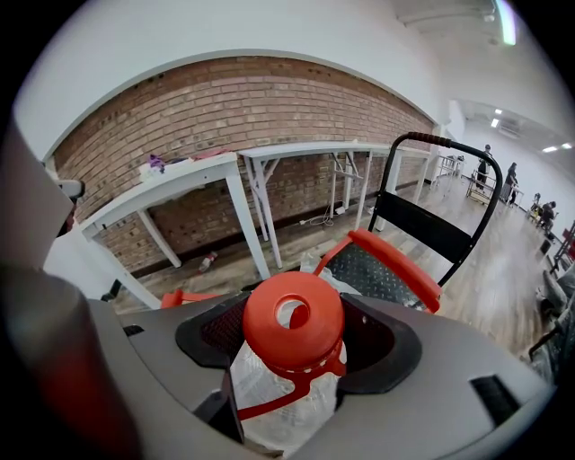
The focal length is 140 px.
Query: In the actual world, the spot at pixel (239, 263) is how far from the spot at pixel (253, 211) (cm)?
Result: About 45.1cm.
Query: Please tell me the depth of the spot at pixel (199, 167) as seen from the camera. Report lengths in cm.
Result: About 35.3cm.
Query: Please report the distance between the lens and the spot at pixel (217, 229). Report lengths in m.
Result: About 1.068m.
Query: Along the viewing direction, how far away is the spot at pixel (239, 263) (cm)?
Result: About 100.1cm.
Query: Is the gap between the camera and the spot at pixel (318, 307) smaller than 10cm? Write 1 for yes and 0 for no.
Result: 1
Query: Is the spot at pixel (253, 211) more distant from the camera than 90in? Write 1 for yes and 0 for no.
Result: 0
